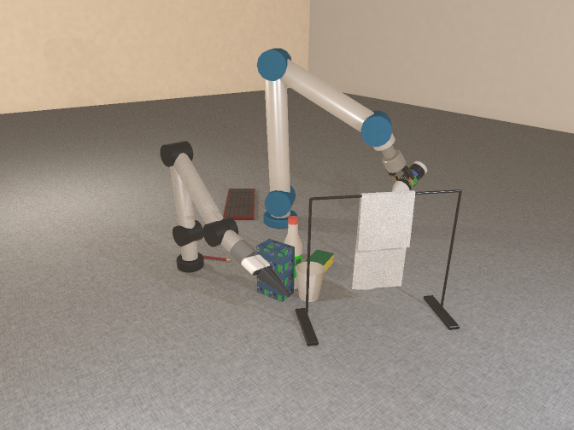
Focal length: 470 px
Measured from the camera, the cup at pixel x=313, y=280 is 137 cm away.
Seen from the camera, the bottle at pixel x=404, y=181 lies at a depth of 177 cm.
The depth of the keyboard at pixel x=240, y=204 is 209 cm.
Along the camera's viewing axis, the point at x=505, y=321 is 133 cm out.
The box at pixel x=280, y=264 is at a depth of 136 cm.
The distance from the camera to the point at x=97, y=171 is 255 cm.
The distance between the lens and the point at x=244, y=159 is 282 cm.
The point at x=430, y=389 appears at a camera distance of 108 cm.
